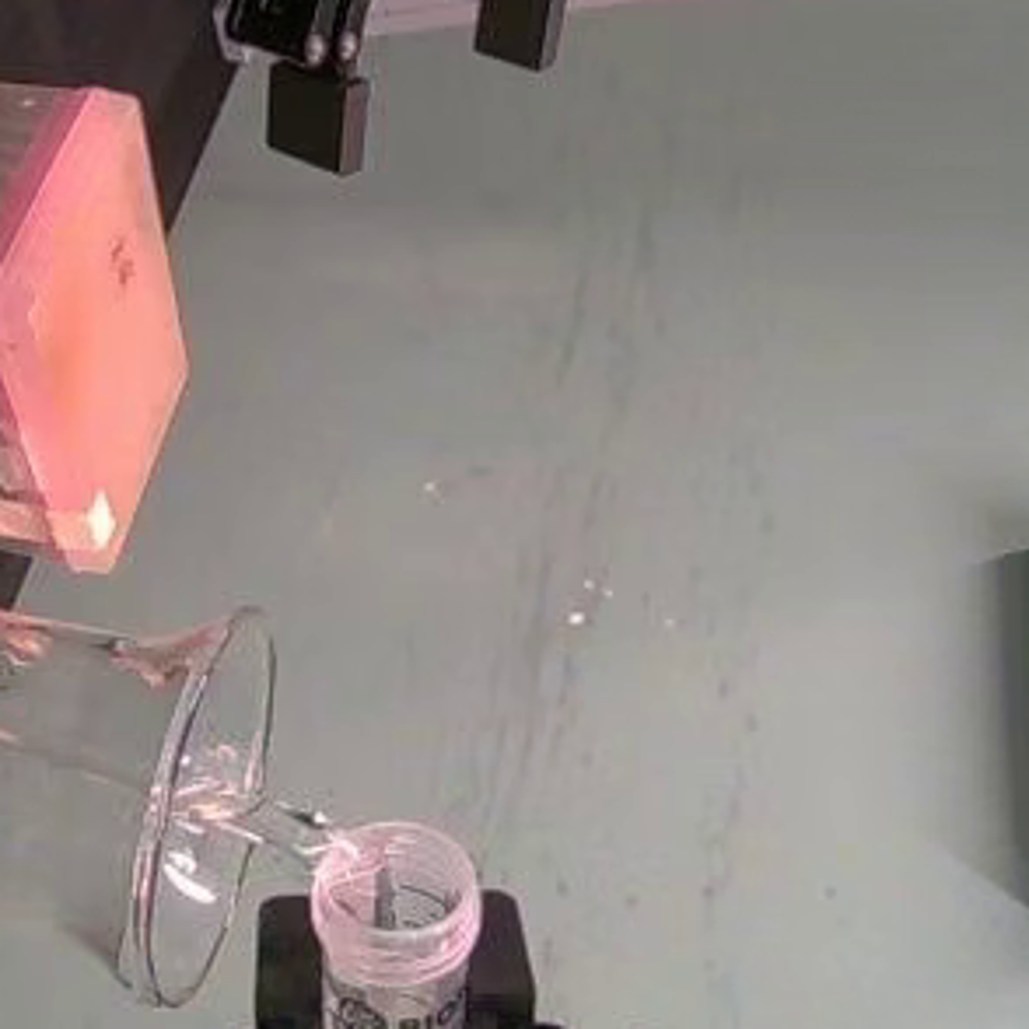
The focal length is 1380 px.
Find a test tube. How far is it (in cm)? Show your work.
Position in the image: (397, 887)
Endpoints: (327, 1020), (463, 1020)
Size in pixels = 463 - 327 = 136 px
Actual size ≈ 1.5 cm
Depth = focal length · actual size / size in pixels = 1380 · 1.5 / 136 = 15.2 cm
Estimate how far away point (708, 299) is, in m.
0.972
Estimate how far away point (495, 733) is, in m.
0.806
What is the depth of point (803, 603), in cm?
84.2
